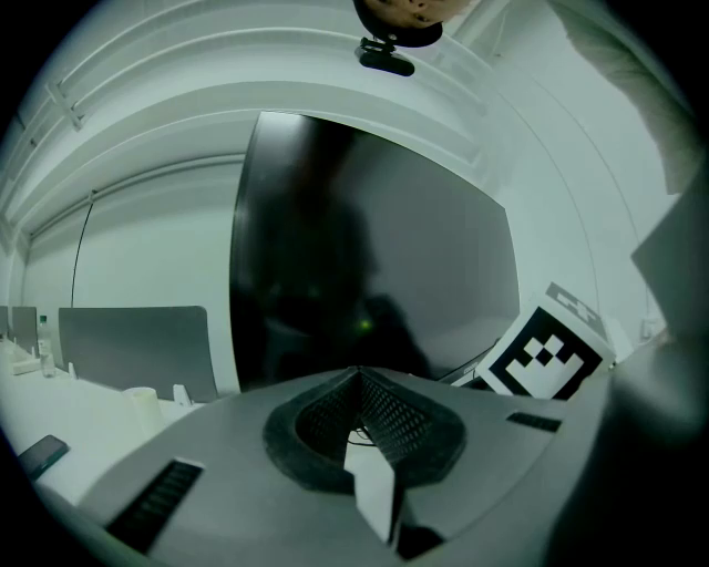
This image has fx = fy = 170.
**Is the spot at <298, 385> or is the spot at <345, 215> the farther one from the camera?**
The spot at <345, 215>.

**Depth-wise, how much farther is the spot at <441, 186> than the spot at <376, 385>?**
About 14.3 cm.

**Of the two, the spot at <277, 194> and the spot at <225, 162>, which is closest to the camera?**
The spot at <277, 194>.

**Work out how far the spot at <277, 194> is from the spot at <298, 385>.**
About 15.7 cm.

